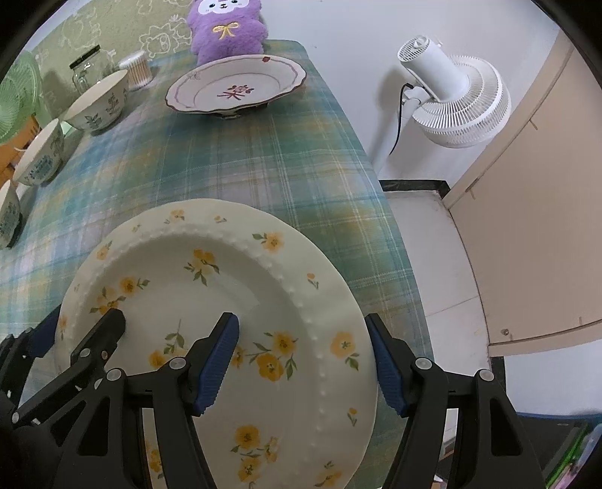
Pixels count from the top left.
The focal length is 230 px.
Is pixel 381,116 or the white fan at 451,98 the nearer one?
white fan at 451,98
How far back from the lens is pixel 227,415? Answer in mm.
100
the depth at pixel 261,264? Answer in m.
0.107
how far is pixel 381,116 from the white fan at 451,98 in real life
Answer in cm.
31.6
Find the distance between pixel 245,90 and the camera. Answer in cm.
23.9
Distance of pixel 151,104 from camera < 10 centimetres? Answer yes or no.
no
